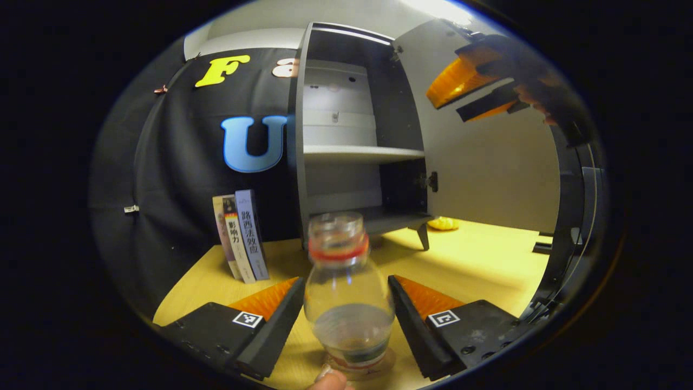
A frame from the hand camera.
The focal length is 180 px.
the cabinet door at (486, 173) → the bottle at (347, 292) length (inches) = 15.3
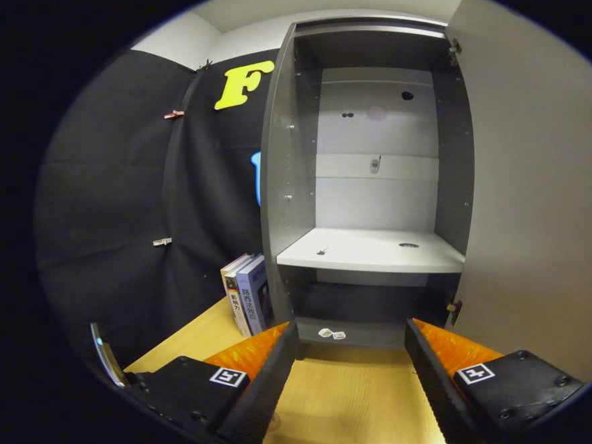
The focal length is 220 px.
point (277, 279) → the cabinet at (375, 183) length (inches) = 16.4
